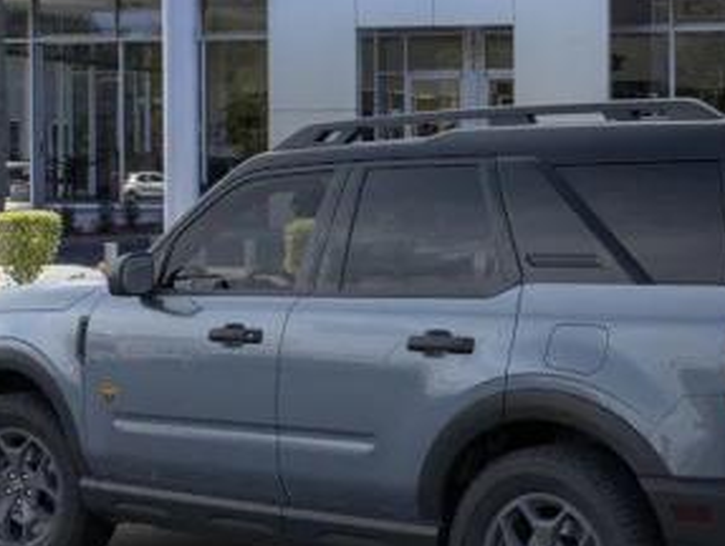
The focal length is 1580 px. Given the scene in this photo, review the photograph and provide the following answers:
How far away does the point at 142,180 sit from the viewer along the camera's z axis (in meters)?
32.5

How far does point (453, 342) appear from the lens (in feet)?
16.5

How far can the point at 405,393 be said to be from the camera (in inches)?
203

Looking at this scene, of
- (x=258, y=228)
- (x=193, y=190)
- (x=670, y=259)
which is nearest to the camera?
(x=670, y=259)

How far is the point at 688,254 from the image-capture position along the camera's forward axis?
4.63m

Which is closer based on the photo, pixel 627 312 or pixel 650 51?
pixel 627 312

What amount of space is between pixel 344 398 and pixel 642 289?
1165 mm

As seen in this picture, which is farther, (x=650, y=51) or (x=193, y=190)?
(x=650, y=51)

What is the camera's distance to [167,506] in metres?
5.90

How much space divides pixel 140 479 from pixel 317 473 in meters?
0.89

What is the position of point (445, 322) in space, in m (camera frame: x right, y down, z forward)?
(0.27, 0.16, 5.09)

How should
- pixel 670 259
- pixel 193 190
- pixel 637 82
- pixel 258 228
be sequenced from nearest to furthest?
pixel 670 259 < pixel 258 228 < pixel 193 190 < pixel 637 82

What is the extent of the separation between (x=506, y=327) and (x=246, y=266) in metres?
1.31

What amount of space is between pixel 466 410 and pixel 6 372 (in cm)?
246

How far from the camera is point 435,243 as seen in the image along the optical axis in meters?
5.28

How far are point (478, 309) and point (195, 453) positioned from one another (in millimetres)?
1341

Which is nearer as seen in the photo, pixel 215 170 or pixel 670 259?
pixel 670 259

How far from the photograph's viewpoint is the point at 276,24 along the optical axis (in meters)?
27.5

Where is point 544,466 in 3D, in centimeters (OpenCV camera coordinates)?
(55, 59, 479)

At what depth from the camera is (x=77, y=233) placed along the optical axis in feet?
104

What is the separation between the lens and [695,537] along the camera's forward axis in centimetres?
449

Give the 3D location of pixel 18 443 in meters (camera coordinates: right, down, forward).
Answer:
(-1.38, 0.69, 6.56)

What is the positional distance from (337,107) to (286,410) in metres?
22.2
